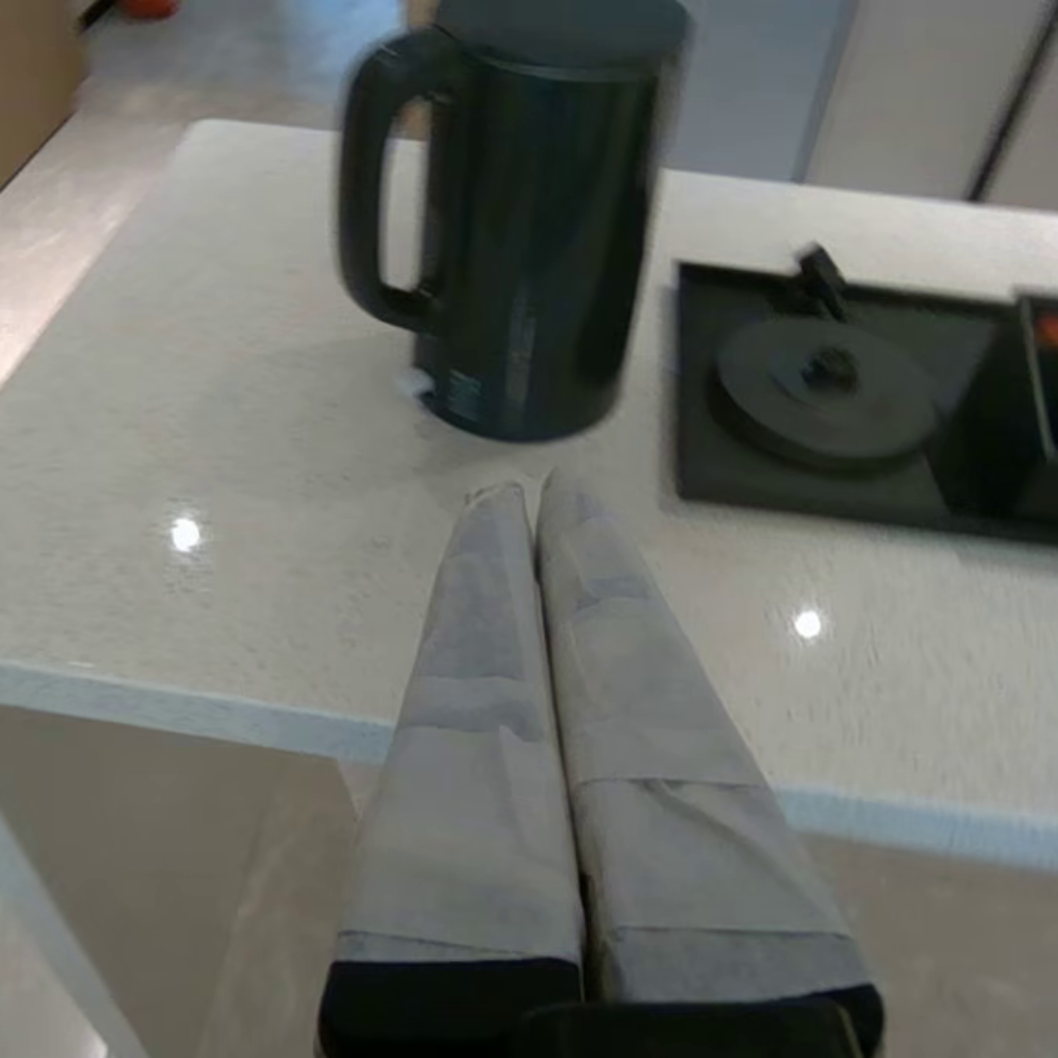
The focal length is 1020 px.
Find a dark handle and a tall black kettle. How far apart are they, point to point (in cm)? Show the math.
Dark handle: pixel (399, 75), depth ≈ 45.9 cm
Tall black kettle: pixel (543, 75), depth ≈ 46.2 cm
Gap across the image ≈ 6.6 cm
Depth gap = 46.2 - 45.9 = 0.3 cm
Total distance = sqrt(gap across the image^2 + depth gap^2) = sqrt(6.6^2 + 0.3^2) = 6.6 cm
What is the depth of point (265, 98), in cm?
275.2
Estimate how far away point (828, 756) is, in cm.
48.5
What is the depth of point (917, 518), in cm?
58.0
